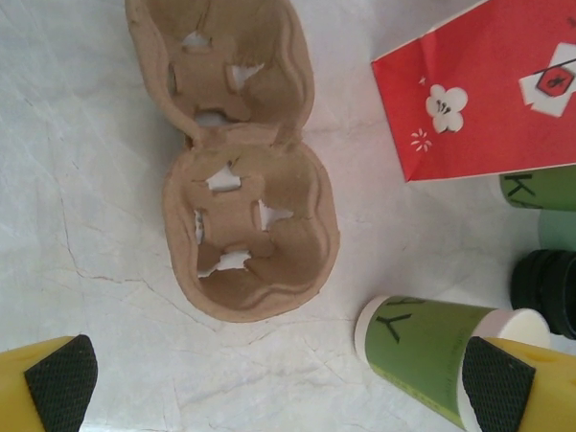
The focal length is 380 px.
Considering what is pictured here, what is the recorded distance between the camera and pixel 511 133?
24.7 cm

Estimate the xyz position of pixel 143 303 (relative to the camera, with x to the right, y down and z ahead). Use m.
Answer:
(-0.088, 0.053, 0.225)

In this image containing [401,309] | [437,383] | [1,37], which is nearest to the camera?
[1,37]

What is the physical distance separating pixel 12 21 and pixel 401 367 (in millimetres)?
308

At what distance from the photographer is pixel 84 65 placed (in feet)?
0.680

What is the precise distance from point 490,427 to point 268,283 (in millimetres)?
151

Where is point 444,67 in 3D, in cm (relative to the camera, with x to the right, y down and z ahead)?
(10.9, -10.4, 26.4)

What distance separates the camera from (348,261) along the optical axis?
0.305m

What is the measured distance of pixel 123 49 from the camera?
0.712ft

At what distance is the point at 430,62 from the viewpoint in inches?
10.62

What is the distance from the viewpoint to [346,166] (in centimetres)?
30.3

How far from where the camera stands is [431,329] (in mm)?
244

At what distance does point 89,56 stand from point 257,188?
0.419 feet

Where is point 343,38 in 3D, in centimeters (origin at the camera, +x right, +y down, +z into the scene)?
(4.4, -14.2, 30.1)

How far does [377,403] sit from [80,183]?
288mm

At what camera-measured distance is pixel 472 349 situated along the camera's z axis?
0.092 meters

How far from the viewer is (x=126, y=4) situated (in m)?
0.169

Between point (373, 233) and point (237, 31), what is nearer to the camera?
point (237, 31)

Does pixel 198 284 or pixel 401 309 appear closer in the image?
pixel 198 284

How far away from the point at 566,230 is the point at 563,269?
60 mm

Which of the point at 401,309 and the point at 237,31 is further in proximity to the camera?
the point at 401,309

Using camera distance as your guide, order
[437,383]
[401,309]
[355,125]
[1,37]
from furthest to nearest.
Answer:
1. [355,125]
2. [401,309]
3. [437,383]
4. [1,37]

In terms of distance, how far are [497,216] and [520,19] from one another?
241 mm
